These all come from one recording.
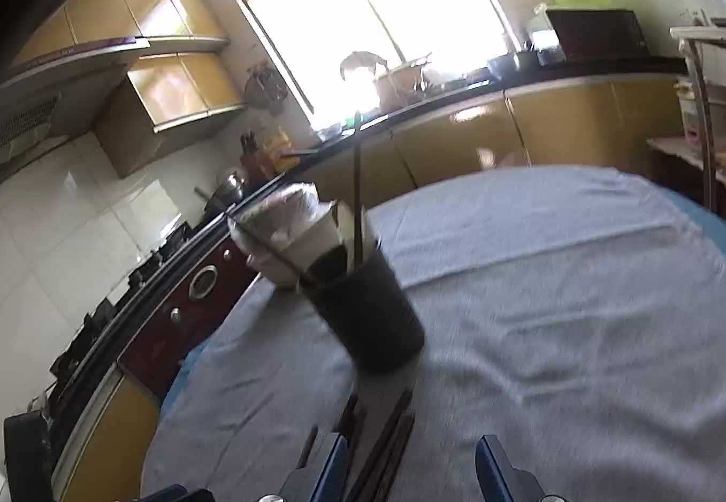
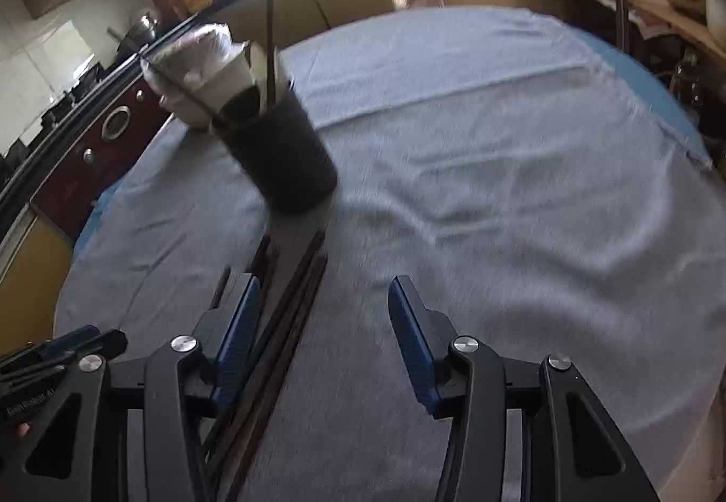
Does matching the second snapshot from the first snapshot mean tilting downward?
Yes
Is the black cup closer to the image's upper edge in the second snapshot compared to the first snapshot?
Yes
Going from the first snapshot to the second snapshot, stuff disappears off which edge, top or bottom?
Top
